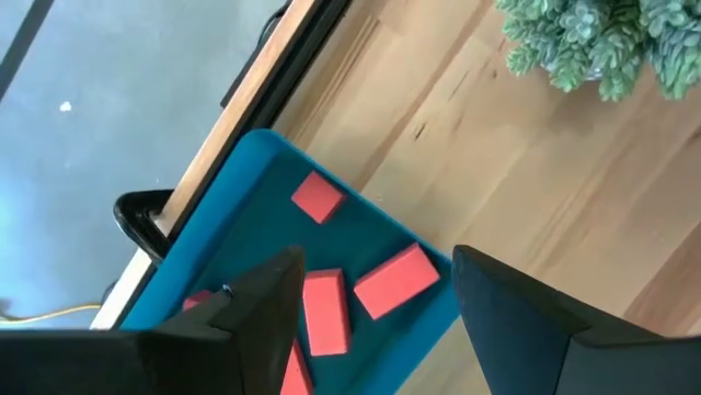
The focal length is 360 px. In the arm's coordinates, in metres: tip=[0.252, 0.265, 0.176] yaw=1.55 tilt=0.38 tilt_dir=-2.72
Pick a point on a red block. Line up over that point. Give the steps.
Red block: pixel (405, 274)
Going straight down, the gripper lands at: (403, 221)
Gap right in the picture ≈ 0.003 m
Gap up in the picture ≈ -0.038 m
Picture right, in the arm's axes = (cos(yaw), sin(yaw)) = (cos(1.55), sin(1.55)) = (0.021, 1.000)
Picture up, in the arm's axes = (-sin(yaw), cos(yaw)) = (-1.000, 0.021)
Move = gap right × picture right + gap up × picture up = 0.003 × (0.021, 1.000) + (-0.038) × (-1.000, 0.021) = (0.038, 0.002) m
Goal = tip + move = (0.252, 0.265) + (0.038, 0.002) = (0.290, 0.267) m
Distance to move = √(0.038² + 0.002²) = 0.038 m
Lined up before the move (within 0.02 m)? 0.038 ≥ 0.02, so no
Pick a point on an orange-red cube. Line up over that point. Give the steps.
Orange-red cube: pixel (318, 196)
Going straight down, the gripper lands at: (403, 221)
Gap right in the picture ≈ -0.064 m
Gap up in the picture ≈ 0.021 m
Picture right, in the arm's axes = (cos(yaw), sin(yaw)) = (cos(1.55), sin(1.55)) = (0.021, 1.000)
Picture up, in the arm's axes = (-sin(yaw), cos(yaw)) = (-1.000, 0.021)
Move = gap right × picture right + gap up × picture up = -0.064 × (0.021, 1.000) + 0.021 × (-1.000, 0.021) = (-0.022, -0.064) m
Goal = tip + move = (0.252, 0.265) + (-0.022, -0.064) = (0.230, 0.201) m
Distance to move = √((-0.022)² + (-0.064)²) = 0.068 m
Lined up before the move (within 0.02 m)? 0.068 ≥ 0.02, so no
